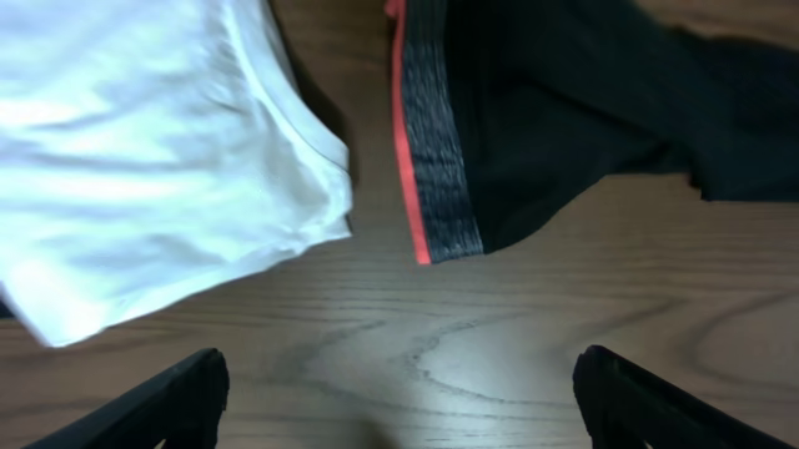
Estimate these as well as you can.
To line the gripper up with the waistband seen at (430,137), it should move 1.9 cm to the right and 0.6 cm up.
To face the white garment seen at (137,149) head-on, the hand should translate 14.3 cm to the left and 1.3 cm up.
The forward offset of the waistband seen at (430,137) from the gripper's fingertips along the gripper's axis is 19.4 cm.
